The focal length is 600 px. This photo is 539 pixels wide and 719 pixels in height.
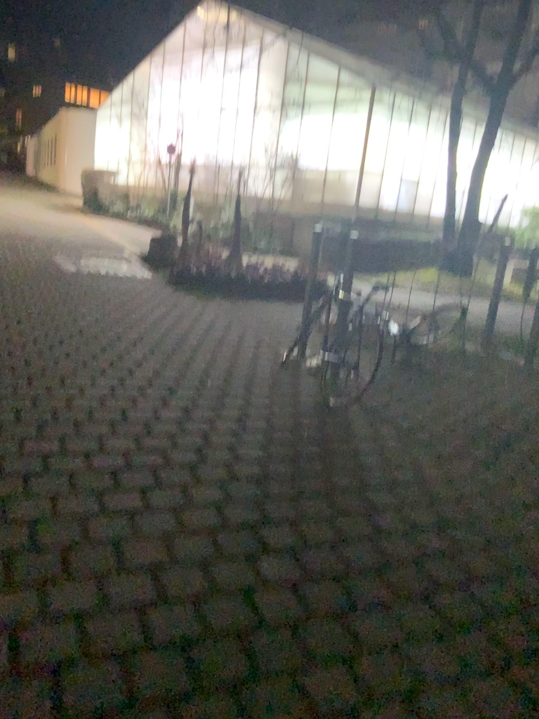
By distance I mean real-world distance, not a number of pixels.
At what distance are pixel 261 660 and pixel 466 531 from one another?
1.41 metres

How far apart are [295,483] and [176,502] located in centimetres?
68

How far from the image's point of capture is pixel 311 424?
4.04 metres

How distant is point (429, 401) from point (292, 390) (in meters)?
1.15

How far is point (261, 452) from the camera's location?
3475 mm

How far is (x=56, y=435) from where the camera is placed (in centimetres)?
326

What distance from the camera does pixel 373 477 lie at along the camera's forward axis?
3.36 metres

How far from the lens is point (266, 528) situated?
2.69 meters

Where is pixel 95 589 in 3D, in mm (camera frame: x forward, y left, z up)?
(2121, 614, -845)

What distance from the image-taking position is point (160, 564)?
2316 millimetres

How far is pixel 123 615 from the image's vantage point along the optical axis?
79.6 inches

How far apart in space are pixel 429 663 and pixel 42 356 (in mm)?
3579

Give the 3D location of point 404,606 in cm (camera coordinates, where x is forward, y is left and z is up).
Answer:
(231, -52, -98)

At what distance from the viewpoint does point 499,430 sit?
4418 mm

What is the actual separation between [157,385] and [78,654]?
8.58 feet

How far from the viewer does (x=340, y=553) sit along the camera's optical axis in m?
2.58

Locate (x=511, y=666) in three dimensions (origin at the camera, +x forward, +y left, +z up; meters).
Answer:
(2.08, -0.84, -1.09)

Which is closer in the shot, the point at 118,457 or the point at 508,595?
the point at 508,595

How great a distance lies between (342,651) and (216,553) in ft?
2.14

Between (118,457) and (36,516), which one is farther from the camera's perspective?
(118,457)
